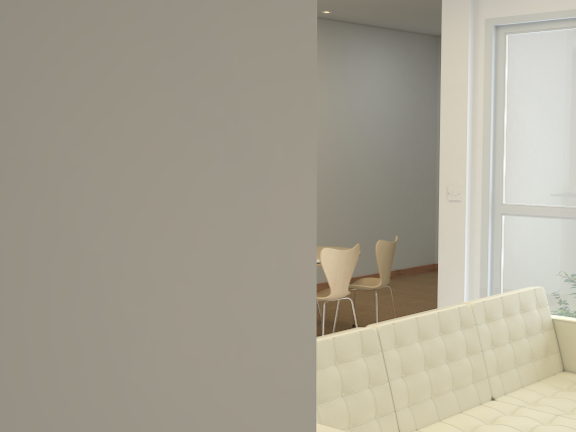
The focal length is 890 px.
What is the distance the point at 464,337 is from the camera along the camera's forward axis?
444 centimetres

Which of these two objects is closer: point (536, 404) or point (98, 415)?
point (98, 415)

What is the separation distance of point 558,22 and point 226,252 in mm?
6801

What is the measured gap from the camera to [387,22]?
1073 centimetres

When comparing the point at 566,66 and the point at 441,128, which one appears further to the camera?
the point at 441,128

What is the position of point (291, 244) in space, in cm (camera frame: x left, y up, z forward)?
(0, -1, 25)

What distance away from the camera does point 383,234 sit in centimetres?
1141

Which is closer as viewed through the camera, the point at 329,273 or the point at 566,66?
the point at 566,66

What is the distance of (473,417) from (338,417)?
34.2 inches

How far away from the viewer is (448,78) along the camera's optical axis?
7073 mm

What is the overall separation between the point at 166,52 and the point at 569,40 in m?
6.77

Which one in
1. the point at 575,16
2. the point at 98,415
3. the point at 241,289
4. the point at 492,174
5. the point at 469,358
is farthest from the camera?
the point at 492,174

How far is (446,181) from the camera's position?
7.14 m

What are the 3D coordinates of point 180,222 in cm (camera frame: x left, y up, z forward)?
(3, 0, 22)

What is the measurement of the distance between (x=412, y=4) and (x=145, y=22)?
948cm

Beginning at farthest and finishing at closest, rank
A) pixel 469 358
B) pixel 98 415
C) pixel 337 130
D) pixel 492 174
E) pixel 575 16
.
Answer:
pixel 337 130, pixel 492 174, pixel 575 16, pixel 469 358, pixel 98 415

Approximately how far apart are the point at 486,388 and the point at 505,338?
343 mm

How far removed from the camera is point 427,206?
12094 mm

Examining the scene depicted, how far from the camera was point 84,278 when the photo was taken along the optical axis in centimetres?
20

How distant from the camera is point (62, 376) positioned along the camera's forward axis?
0.19 meters

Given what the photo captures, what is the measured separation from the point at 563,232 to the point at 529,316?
75.7 inches

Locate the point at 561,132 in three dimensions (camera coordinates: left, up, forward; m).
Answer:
(-2.03, 0.62, 6.61)

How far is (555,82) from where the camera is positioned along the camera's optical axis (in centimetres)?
662
